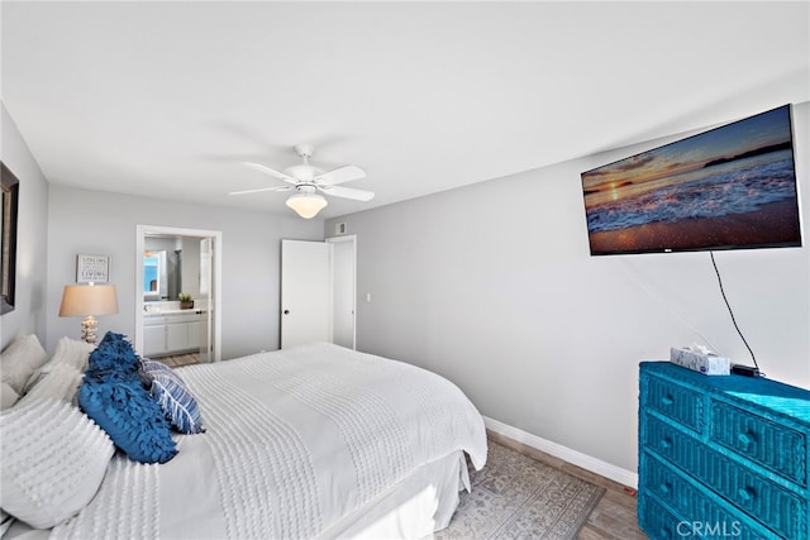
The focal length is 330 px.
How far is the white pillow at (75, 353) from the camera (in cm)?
205.0
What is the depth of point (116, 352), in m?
1.83
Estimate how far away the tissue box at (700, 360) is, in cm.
169.8
